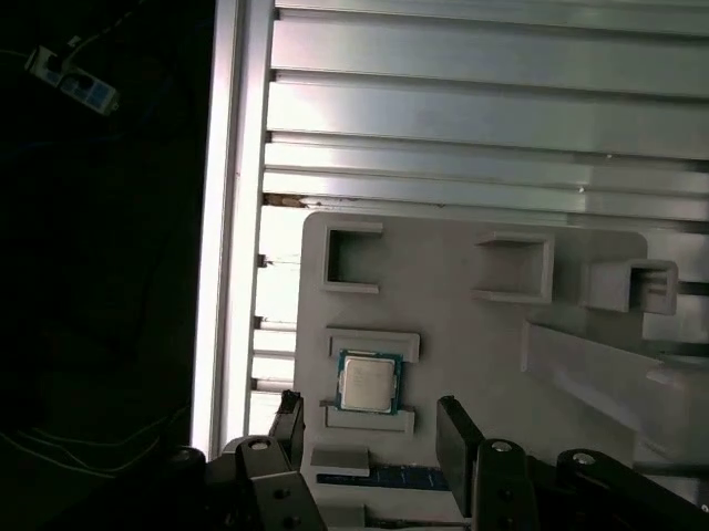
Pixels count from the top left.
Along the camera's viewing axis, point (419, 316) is 27.5 cm out.
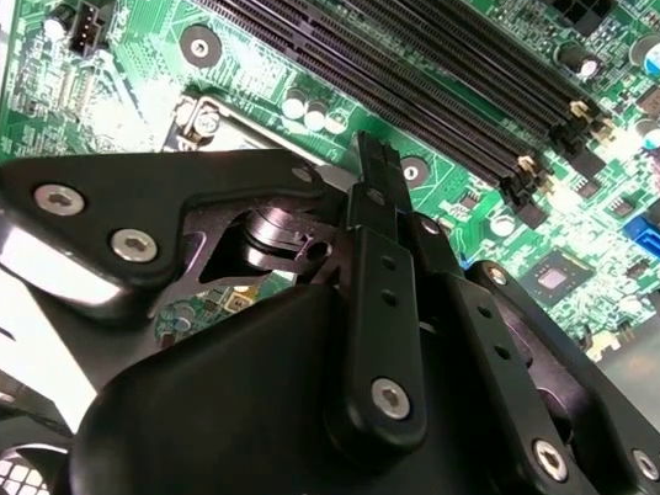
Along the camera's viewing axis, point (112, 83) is 15.0 cm out.
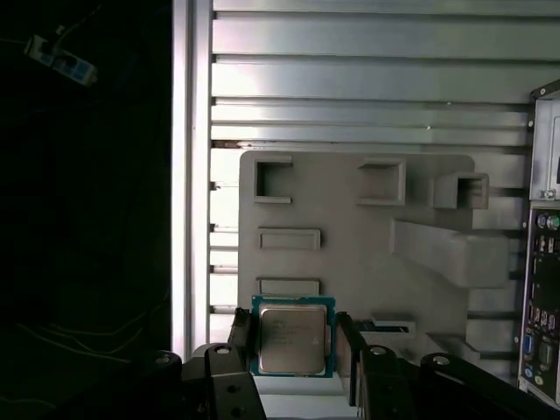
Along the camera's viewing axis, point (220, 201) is 33.1 cm out.
